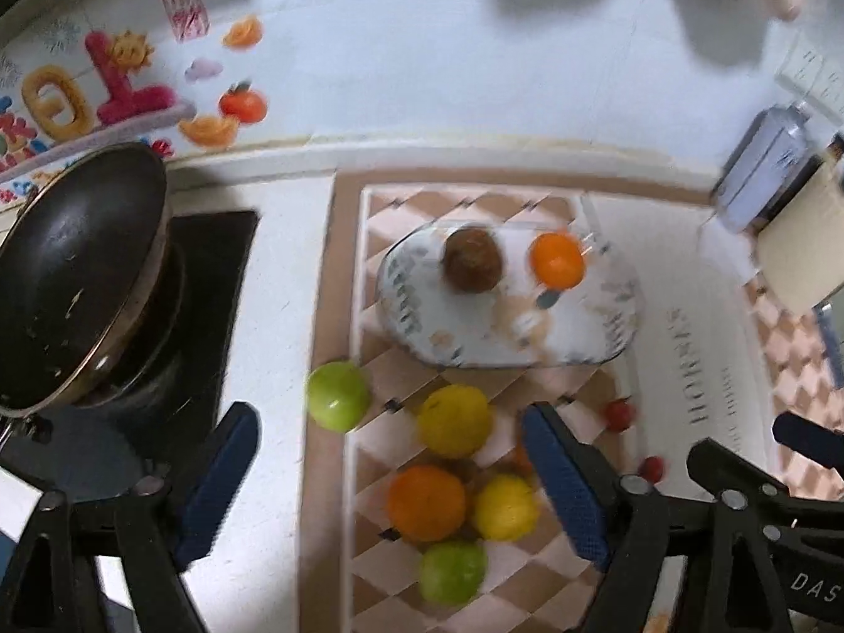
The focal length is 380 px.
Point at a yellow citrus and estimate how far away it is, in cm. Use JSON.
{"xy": [454, 420], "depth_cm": 28.0}
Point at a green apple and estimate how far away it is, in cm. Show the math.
Position in the image: (338, 396)
Edges: (329, 362), (346, 432)
Apparent span = √((346 - 329)² + (432 - 362)²) = 72 px
Real span ≈ 6.1 cm
Distance = focal length · real span / apparent span = 380 · 6.1 / 72 = 32.2 cm
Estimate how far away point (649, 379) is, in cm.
33.5
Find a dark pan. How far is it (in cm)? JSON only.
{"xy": [67, 281], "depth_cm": 35.0}
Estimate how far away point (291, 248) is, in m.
0.430
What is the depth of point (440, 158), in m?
0.465
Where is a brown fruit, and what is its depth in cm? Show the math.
Position in the image: (472, 267)
Edges: (473, 226), (473, 293)
Apparent span = 293 - 226 = 67 px
Real span ≈ 6.4 cm
Distance = focal length · real span / apparent span = 380 · 6.4 / 67 = 36.3 cm
